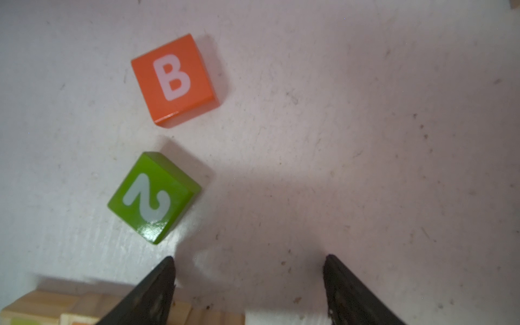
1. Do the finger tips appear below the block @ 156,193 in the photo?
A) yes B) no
A)
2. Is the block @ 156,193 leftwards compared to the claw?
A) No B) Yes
B)
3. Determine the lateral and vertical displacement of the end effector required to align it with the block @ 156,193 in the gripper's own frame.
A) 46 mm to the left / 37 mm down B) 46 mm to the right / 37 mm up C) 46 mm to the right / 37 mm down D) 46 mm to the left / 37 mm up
D)
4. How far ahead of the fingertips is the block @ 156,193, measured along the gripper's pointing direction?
8 mm
